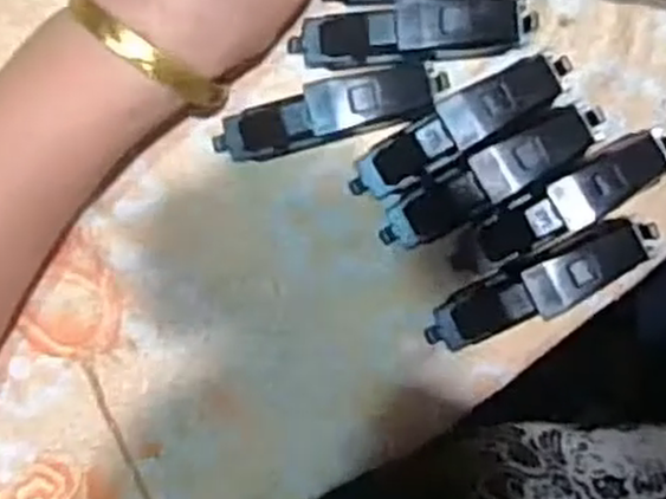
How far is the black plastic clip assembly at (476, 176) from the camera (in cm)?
29.7
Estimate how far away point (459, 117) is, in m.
0.289
